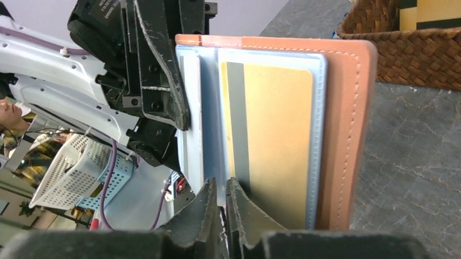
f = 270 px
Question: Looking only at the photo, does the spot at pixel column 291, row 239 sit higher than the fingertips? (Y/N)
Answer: N

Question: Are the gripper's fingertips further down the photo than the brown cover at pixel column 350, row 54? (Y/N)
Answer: Y

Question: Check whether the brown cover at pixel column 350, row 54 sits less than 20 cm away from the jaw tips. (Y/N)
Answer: Y

